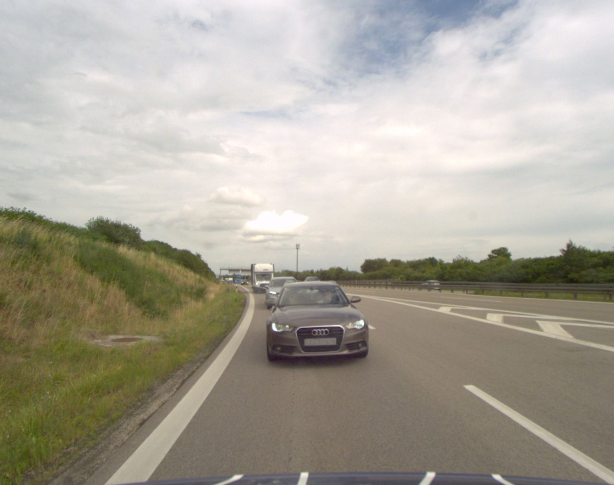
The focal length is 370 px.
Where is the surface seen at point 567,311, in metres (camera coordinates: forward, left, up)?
(14.73, -10.40, -2.80)

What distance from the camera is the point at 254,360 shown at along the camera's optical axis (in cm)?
744

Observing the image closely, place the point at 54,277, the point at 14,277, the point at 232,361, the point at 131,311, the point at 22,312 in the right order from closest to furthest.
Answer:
the point at 232,361 → the point at 22,312 → the point at 14,277 → the point at 54,277 → the point at 131,311

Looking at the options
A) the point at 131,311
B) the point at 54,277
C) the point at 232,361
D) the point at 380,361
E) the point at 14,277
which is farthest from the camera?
the point at 131,311

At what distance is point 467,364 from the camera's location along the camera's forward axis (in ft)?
22.2

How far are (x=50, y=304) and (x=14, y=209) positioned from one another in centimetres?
2405

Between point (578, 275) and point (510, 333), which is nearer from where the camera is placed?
point (510, 333)

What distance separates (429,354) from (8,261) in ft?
43.1

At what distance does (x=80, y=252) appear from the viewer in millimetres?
19545

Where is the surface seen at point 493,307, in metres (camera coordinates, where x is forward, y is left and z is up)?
(16.92, -8.54, -3.05)

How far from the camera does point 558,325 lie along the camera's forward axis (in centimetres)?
1106

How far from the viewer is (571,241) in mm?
44129

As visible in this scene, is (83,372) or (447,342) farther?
(447,342)

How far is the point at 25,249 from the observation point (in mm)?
13288

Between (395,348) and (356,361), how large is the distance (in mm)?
2005

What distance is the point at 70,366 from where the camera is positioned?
24.6ft

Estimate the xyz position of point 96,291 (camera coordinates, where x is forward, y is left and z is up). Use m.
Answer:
(14.36, 8.19, -1.97)

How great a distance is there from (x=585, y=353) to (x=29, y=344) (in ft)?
39.1

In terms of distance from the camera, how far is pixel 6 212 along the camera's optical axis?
27.6m

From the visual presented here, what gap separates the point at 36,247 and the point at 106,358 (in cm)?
853

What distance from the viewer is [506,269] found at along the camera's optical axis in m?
52.3

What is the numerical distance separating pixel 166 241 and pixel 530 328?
78732mm
